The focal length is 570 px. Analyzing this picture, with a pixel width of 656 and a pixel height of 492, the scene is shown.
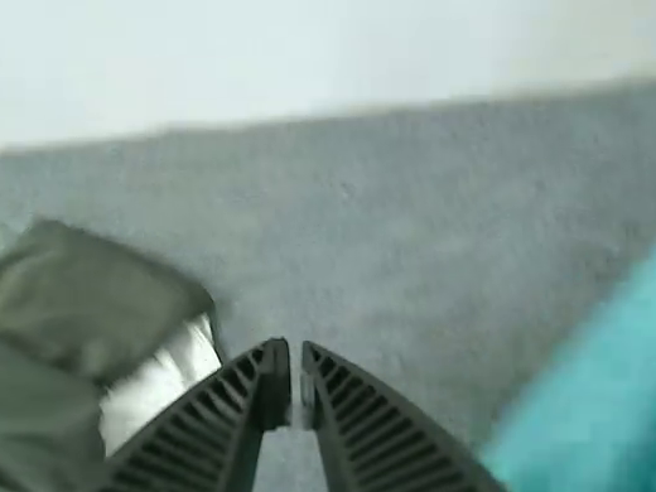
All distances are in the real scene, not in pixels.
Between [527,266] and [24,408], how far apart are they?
319mm

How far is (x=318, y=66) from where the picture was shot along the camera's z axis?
486 millimetres

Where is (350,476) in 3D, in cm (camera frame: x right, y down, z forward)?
(0.3, 3.6, 8.9)

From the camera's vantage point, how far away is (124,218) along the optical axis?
1.466 ft

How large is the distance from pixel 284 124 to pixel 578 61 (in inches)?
10.34

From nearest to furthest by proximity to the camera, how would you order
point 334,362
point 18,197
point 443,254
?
point 334,362 < point 443,254 < point 18,197

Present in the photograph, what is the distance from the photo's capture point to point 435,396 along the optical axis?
345mm

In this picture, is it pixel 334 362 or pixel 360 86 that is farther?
pixel 360 86

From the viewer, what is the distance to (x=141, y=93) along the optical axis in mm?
491

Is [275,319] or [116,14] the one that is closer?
[275,319]

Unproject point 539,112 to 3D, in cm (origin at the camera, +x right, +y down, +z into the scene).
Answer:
(18.2, -11.4, 49.6)

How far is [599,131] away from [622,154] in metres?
0.029

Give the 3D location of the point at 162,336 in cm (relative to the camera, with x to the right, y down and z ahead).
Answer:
(-9.8, 5.3, 33.5)

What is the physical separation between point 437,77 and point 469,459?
1.509 feet

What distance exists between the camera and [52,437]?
0.853 ft

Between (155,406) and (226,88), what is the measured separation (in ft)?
0.947

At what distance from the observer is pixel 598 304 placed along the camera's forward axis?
378 mm

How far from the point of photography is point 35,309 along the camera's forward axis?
34.8 centimetres

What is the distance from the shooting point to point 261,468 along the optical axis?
1.062ft

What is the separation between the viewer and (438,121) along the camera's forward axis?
497mm

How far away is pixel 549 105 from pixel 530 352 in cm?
24.6

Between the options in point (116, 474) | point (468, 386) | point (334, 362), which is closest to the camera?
point (116, 474)

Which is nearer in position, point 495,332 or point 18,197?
point 495,332
